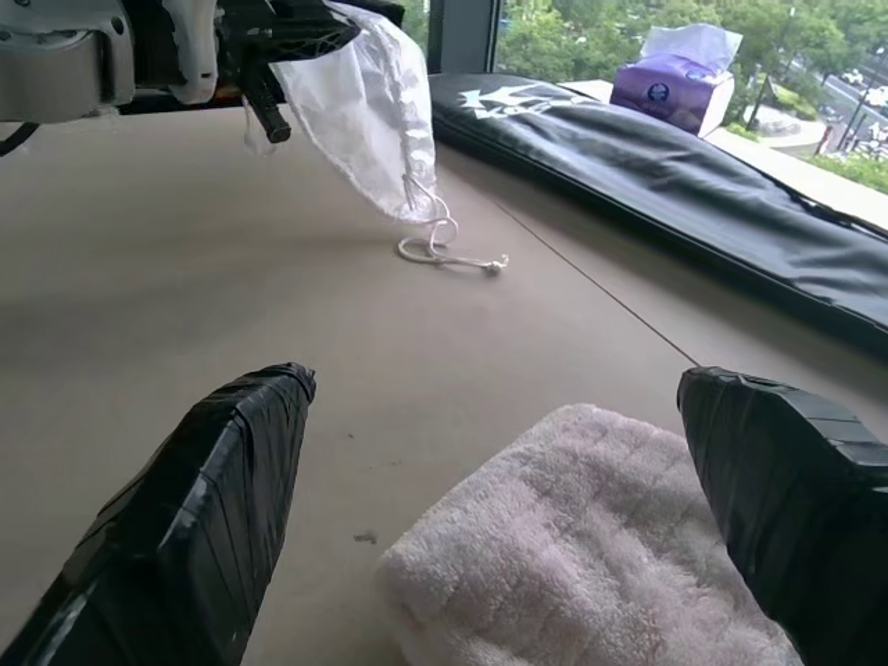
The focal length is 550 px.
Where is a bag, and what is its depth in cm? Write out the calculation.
Location: (369, 104)
Edge pixels: (329, 161), (426, 68)
Apparent size = sqrt((426 - 329)**2 + (161 - 68)**2) = 134 px
Real size ~ 9.4 cm
Depth = focal length * real size / apparent size = 550 * 9.4 / 134 = 38.6 cm
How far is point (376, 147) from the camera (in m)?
0.37
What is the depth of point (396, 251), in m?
0.39
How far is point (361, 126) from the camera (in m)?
0.35
